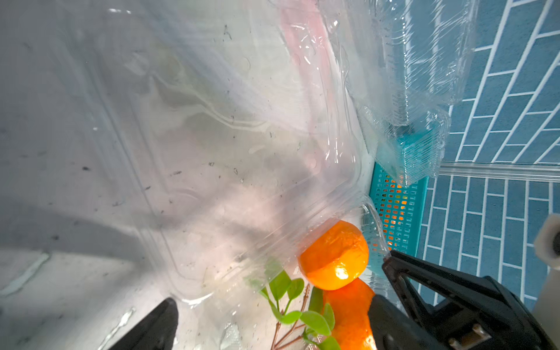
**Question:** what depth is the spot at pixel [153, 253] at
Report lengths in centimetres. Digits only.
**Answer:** 10.5

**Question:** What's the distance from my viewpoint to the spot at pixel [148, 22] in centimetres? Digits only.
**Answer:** 9.2

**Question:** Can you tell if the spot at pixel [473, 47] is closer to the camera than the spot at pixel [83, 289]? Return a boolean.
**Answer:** False

